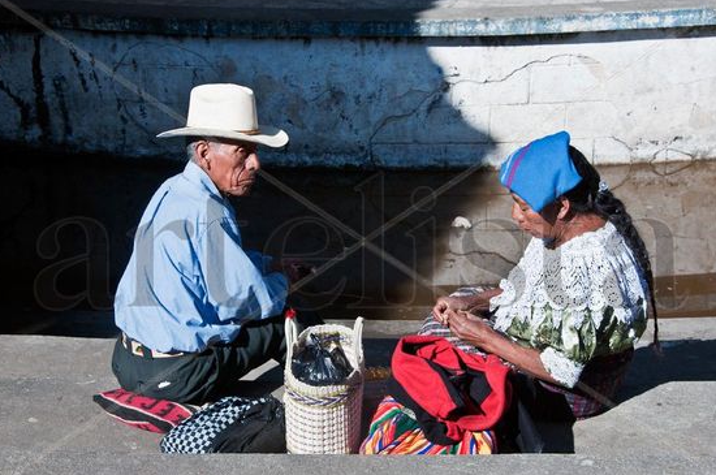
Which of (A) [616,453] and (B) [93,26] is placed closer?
(A) [616,453]

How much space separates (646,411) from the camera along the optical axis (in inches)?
139

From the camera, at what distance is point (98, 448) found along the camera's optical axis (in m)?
3.45

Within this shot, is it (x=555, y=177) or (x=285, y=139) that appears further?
(x=285, y=139)

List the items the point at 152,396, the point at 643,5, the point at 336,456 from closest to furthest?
the point at 336,456 < the point at 152,396 < the point at 643,5

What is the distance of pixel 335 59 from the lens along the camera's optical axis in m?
7.55

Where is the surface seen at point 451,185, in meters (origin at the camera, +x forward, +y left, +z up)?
(7.44, -0.69, 0.39)

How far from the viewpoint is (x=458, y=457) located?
9.82 feet

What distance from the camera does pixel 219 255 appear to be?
3.62 metres

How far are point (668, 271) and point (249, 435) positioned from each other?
146 inches

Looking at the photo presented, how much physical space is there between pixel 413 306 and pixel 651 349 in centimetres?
166

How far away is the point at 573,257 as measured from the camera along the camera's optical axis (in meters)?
3.35

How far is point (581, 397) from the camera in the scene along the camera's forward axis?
11.4 feet

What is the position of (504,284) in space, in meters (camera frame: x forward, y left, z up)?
(3.88, -0.57, -0.18)

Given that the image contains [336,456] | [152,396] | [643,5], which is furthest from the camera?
[643,5]

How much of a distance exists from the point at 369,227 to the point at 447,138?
1143 millimetres

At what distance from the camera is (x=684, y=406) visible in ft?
11.7

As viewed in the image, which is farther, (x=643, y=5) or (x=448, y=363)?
(x=643, y=5)

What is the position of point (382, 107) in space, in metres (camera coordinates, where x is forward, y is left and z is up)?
(7.60, -0.18, 0.98)

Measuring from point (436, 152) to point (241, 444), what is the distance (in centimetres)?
464

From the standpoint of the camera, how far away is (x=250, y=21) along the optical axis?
7.49 m

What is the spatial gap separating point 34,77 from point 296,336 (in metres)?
5.28

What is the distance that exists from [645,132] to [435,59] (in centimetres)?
170
